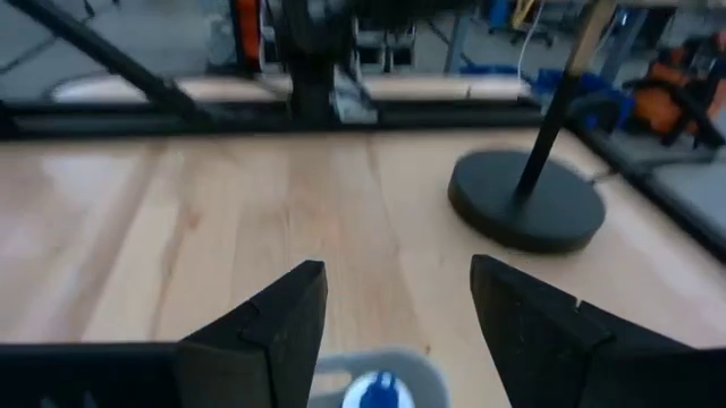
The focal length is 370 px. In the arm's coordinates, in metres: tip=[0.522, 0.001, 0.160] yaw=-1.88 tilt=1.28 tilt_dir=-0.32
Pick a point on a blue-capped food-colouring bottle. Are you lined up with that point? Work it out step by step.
Blue-capped food-colouring bottle: pixel (374, 392)
Where the gripper would land if it went straight down: below the picture
Error right in the picture ~ -0.005 m
Error up in the picture ~ -0.014 m, after correcting for the viewing angle (in raw pixels, the point is above the landing spot)
Picture right, in the arm's axes = (cos(yaw), sin(yaw)) = (cos(-1.88), sin(-1.88)) = (-0.304, -0.953)
Picture up, in the arm's axes = (-sin(yaw), cos(yaw)) = (0.953, -0.304)
Move = error right * picture right + error up * picture up = -0.005 * (-0.304, -0.953) + (-0.014) * (0.953, -0.304) = (-0.012, 0.009) m
Target = tip + move = (0.522, 0.001) + (-0.012, 0.009) = (0.510, 0.010) m
Length of the move = sqrt((-0.012)**2 + 0.009**2) = 0.015 m
Lined up (within 0.02 m)? 0.015 < 0.02, so yes
